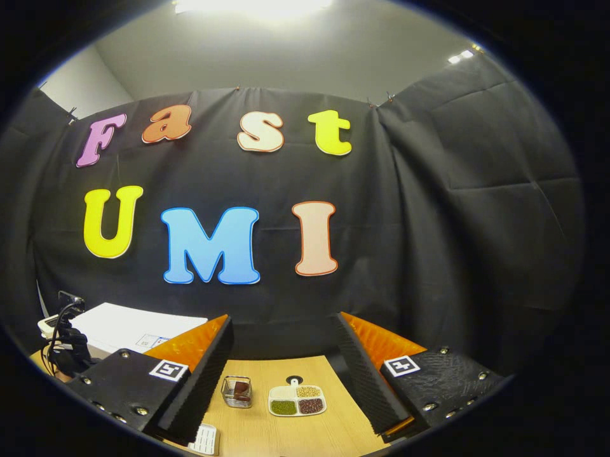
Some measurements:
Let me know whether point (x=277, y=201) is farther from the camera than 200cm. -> No
